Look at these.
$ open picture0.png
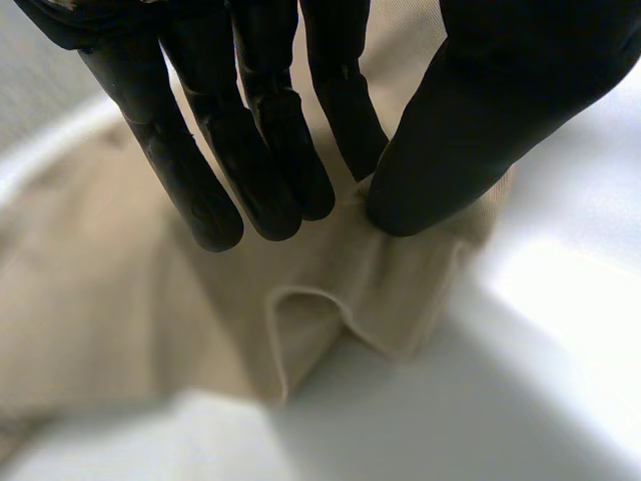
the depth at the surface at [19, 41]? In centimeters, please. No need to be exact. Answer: 61 cm.
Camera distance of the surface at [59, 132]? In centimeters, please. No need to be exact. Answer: 58 cm.
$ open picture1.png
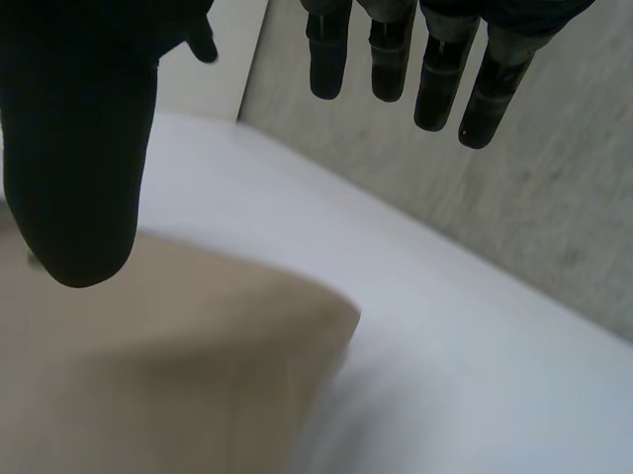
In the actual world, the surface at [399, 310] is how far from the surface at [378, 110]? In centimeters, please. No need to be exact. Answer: 48 cm.
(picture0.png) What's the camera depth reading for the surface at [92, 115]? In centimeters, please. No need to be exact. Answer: 57 cm.
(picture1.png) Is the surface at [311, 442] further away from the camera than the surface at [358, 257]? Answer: No.
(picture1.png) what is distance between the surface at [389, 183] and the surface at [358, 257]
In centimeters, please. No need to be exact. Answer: 32 cm.
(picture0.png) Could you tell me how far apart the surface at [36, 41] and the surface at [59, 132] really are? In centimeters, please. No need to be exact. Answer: 17 cm.
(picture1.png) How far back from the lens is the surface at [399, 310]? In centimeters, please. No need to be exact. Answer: 40 cm.
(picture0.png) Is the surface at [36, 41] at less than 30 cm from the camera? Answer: No.
